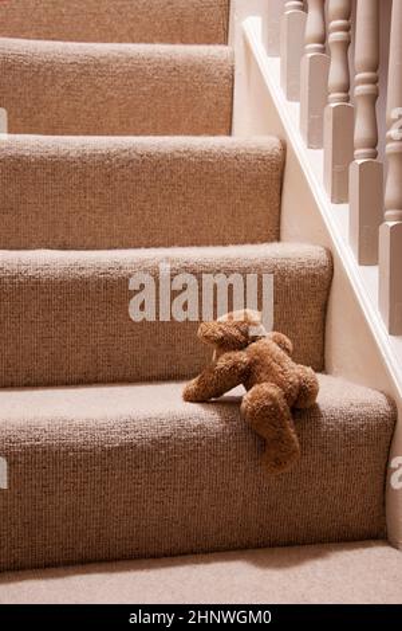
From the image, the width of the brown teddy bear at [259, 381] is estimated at 0.15 metres.
